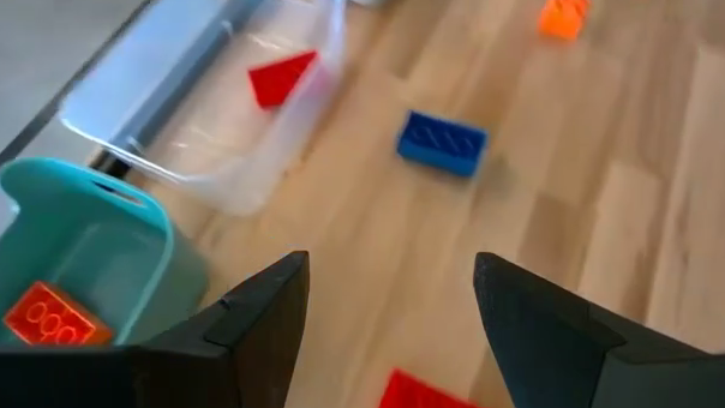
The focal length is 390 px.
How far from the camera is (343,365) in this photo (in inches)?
10.06

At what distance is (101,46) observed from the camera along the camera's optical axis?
5.396ft

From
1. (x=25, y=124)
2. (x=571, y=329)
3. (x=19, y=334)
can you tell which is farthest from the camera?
(x=25, y=124)

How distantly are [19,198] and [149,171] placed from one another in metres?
0.080

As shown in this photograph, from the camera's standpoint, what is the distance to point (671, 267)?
0.262 m

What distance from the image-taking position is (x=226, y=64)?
37.2 centimetres

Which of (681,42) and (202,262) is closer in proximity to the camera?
(202,262)

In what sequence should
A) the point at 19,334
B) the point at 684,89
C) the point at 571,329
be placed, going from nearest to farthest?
the point at 571,329 < the point at 19,334 < the point at 684,89

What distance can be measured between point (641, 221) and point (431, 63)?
0.212 m

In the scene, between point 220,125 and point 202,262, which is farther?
point 220,125

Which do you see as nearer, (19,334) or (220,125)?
(19,334)

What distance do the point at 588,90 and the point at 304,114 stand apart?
0.240 meters

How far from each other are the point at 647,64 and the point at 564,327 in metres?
0.368

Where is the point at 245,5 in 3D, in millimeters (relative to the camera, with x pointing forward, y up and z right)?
(385, 197, -116)

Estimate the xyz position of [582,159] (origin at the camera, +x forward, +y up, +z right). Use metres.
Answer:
(0.301, 0.035, 0.172)

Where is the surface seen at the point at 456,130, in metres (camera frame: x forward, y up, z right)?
(0.296, 0.056, 0.072)

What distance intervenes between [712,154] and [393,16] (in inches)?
11.55

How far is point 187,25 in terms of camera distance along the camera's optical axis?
334mm

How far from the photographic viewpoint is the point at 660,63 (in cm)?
33.2

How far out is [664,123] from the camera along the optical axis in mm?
307

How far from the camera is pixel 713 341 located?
0.241 meters

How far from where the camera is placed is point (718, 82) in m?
0.319

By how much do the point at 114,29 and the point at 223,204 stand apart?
72.98 inches
